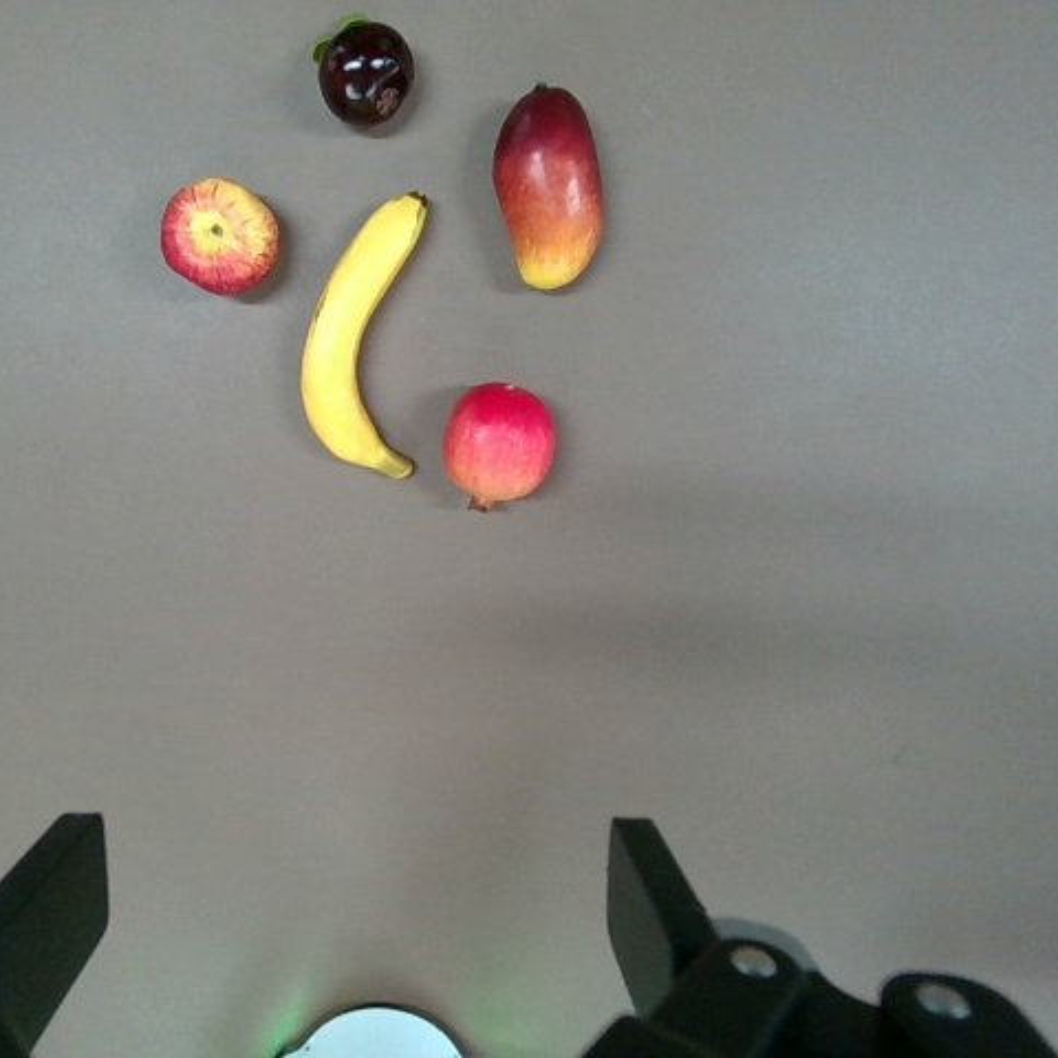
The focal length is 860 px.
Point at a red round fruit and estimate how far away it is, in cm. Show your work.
Position in the image: (499, 439)
Edge pixels: (478, 387), (519, 497)
Size in the image = √((519 - 478)² + (497 - 387)²) = 117 px
Physical size ≈ 7.7 cm
Depth = focal length × physical size / size in the image = 860 × 7.7 / 117 = 56.6 cm
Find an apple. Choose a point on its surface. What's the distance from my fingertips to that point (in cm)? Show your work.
Where the fingertips would meet: at (356, 861), depth ≈ 16.4 cm
Apple: at (219, 236), depth ≈ 53.6 cm
Ahead = object depth - fingertip depth = 53.6 - 16.4 = 37.2 cm
Right of the fingertips ≈ -11.0 cm
Down from the fingertips ≈ -25.2 cm
Straight-line distance = √(ahead² + right² + down²) = √(37.2² + (-11.0)² + (-25.2)²) = 46.3 cm
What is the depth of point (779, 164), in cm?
57.4
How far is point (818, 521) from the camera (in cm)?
62.3
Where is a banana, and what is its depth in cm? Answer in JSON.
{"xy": [366, 270], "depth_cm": 56.3}
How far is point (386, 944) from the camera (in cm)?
70.9
